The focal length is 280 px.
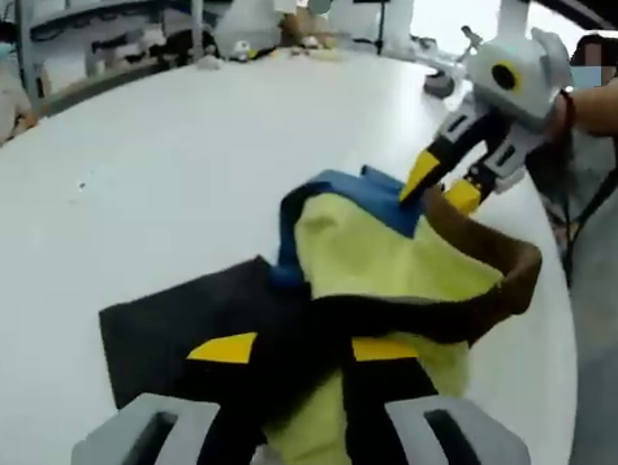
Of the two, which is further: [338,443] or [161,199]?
[161,199]

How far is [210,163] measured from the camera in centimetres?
33.1

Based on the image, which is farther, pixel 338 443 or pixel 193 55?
pixel 193 55

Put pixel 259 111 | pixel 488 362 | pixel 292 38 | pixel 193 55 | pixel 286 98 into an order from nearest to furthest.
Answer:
pixel 488 362 < pixel 259 111 < pixel 286 98 < pixel 292 38 < pixel 193 55

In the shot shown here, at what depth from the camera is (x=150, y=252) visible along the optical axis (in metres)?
0.215

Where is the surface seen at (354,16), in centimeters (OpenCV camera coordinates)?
(77.6, -346.7, 345.0)

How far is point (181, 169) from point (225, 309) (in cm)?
21.5

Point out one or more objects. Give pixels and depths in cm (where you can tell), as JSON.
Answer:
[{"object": "garment", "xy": [380, 278]}, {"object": "white desk", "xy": [139, 172], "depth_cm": 30.7}, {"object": "dark template", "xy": [172, 322], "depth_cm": 16.7}, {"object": "desk stand grey shelves", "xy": [125, 3]}]

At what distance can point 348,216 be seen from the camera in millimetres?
190

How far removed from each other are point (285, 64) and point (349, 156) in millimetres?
814

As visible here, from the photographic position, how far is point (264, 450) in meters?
0.116

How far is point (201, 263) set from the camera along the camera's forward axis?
214mm

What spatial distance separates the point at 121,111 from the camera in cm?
49.8

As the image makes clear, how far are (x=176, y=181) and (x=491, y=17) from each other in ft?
16.914

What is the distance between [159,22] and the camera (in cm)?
184.8

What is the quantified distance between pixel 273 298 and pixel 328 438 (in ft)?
0.359

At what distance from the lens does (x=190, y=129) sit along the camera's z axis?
0.414m

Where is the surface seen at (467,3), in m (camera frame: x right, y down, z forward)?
(2.689, -3.682, 2.802)
